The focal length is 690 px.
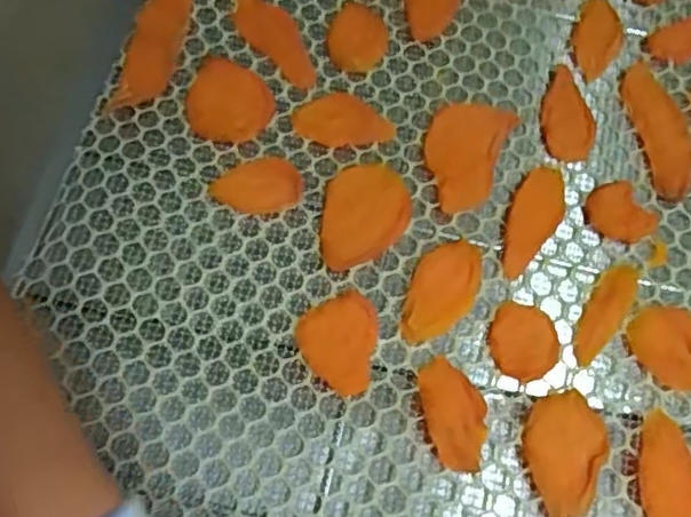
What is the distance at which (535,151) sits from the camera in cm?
56.7

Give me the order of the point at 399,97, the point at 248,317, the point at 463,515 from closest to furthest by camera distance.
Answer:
the point at 463,515, the point at 248,317, the point at 399,97

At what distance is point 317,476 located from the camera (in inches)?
18.72

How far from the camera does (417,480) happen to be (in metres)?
0.475

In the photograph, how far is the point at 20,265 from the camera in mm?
513

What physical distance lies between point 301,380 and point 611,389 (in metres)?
0.224

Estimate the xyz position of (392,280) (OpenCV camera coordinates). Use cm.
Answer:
(3.6, 1.7, 52.5)

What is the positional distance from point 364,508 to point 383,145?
27.7 centimetres

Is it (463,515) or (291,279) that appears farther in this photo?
(291,279)

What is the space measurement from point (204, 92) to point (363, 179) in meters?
0.159

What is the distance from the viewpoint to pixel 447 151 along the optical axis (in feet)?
1.827

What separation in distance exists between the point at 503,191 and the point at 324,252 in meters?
0.154

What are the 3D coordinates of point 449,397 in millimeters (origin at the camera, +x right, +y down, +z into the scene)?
(73, 97, 485)

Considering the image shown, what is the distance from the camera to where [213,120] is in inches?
22.46

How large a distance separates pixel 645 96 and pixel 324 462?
39.4 centimetres

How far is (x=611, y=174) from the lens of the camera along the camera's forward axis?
564 mm

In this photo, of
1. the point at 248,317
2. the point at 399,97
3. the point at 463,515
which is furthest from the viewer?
the point at 399,97

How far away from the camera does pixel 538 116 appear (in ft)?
1.882

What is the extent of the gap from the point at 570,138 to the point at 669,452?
0.826 ft

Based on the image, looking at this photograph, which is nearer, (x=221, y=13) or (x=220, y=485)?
(x=220, y=485)

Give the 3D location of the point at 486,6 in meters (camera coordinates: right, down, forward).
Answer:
(0.125, -0.224, 0.613)

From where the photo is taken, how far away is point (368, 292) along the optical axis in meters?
0.520

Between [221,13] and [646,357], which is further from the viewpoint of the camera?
[221,13]
